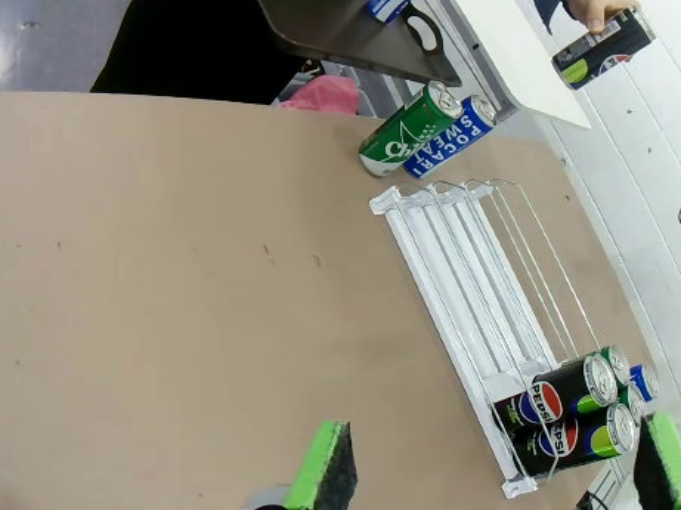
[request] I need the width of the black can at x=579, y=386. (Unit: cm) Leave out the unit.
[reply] 4.9
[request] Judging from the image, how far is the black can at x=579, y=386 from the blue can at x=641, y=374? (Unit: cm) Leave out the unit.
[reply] 17.1
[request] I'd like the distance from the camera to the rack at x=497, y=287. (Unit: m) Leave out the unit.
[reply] 0.723
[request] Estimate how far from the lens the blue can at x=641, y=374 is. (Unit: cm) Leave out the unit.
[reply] 63.8
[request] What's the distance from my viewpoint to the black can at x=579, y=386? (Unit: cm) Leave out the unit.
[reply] 52.0
